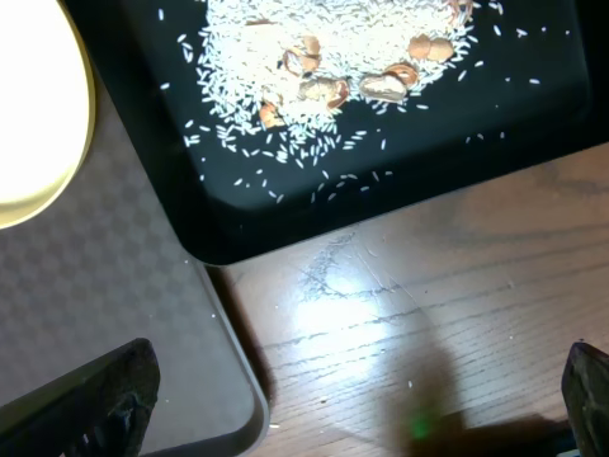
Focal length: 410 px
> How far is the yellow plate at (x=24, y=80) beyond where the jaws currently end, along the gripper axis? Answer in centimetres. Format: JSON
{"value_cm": 19.7}
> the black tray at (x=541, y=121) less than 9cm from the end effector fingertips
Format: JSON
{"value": false}
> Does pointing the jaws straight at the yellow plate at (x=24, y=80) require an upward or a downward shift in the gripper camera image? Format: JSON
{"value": "up"}
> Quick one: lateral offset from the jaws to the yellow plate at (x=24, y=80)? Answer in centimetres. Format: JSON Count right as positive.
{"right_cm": -20.9}
